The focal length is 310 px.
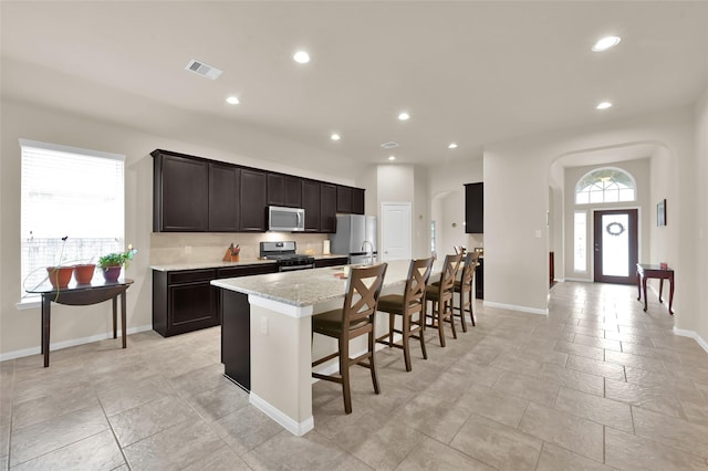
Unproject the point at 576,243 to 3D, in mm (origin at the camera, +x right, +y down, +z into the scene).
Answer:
(6026, 224, 8289)

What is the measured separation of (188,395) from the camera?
2453 mm

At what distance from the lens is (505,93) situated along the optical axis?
354cm

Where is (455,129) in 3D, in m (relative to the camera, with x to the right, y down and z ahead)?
(1.60, -1.67, 4.85)

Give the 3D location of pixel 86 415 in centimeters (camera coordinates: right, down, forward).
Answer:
(-192, 129, 220)

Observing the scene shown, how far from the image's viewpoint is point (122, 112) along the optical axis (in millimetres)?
3666

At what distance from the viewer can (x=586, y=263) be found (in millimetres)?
8125

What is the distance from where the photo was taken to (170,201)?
158 inches

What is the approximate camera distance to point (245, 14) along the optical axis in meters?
2.28

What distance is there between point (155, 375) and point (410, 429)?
2.32 meters

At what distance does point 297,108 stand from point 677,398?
15.2 ft

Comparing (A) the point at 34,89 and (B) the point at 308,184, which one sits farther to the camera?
(B) the point at 308,184

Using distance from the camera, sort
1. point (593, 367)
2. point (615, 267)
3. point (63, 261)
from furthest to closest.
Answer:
point (615, 267)
point (63, 261)
point (593, 367)

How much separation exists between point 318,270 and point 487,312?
3155 mm

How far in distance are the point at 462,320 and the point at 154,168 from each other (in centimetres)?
456

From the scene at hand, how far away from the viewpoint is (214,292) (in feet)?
13.6

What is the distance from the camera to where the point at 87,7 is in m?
2.19

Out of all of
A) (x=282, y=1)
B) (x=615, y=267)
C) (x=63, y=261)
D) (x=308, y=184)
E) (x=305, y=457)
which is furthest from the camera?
(x=615, y=267)

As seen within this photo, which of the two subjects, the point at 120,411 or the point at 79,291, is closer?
the point at 120,411

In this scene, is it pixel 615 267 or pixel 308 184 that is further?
pixel 615 267

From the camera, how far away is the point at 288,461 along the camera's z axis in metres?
1.74

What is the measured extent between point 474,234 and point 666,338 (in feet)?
11.1

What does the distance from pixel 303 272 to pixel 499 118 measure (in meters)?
3.47
